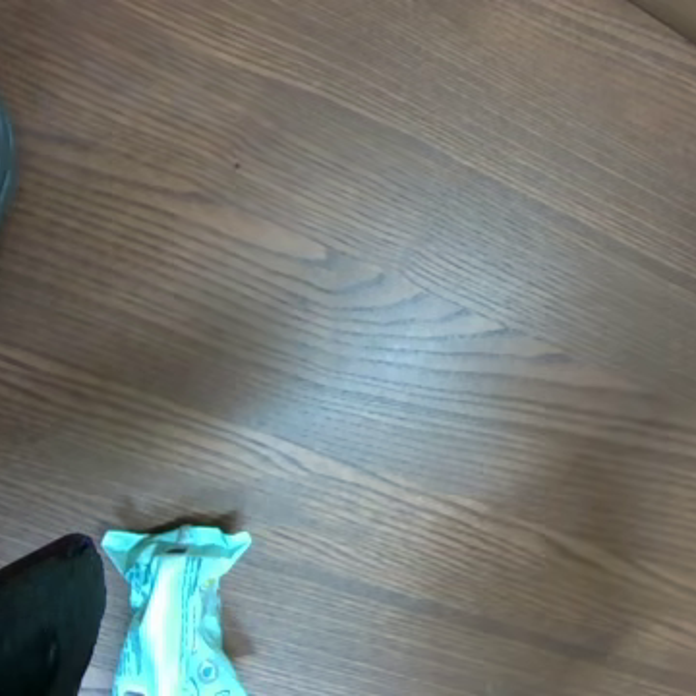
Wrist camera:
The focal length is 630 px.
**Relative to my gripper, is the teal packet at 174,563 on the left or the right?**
left

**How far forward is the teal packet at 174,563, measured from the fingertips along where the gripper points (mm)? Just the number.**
184

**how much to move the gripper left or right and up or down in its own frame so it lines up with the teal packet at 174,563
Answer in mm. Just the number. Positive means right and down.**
-137, 183

